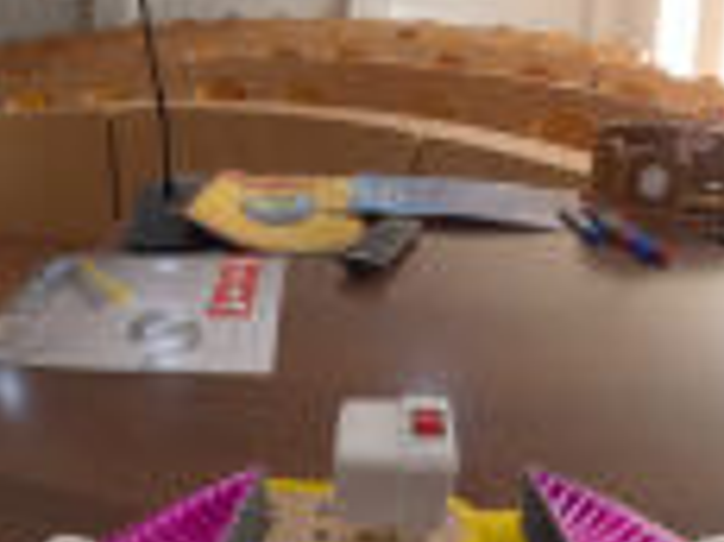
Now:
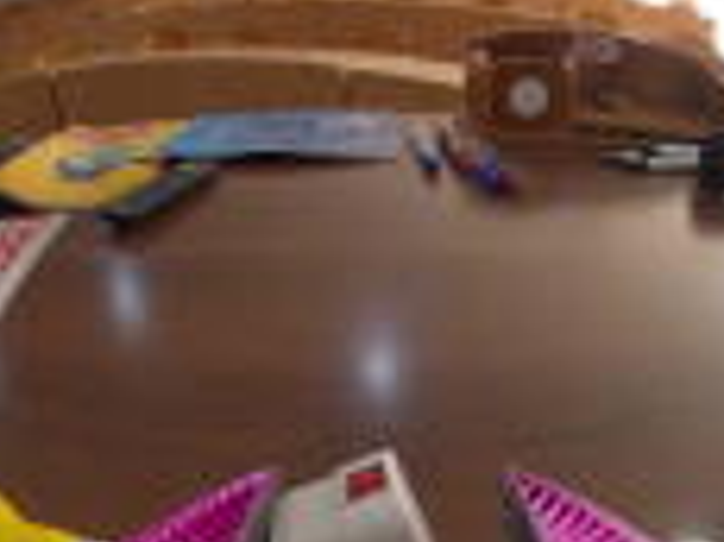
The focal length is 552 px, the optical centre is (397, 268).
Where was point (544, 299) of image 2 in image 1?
[720, 341]
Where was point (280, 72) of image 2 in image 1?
[349, 133]
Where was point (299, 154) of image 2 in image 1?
[478, 219]
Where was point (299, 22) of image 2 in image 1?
[351, 83]
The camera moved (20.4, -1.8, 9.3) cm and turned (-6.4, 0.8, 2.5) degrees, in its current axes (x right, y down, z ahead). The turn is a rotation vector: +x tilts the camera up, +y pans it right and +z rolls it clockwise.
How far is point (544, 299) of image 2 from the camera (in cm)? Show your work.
Same point in image 1: (720, 341)
Lens distortion: too large to triangulate
Depth ≈ 38.1 cm
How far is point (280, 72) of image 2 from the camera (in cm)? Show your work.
Same point in image 1: (349, 133)
Lens distortion: too large to triangulate
Depth ≈ 203.9 cm
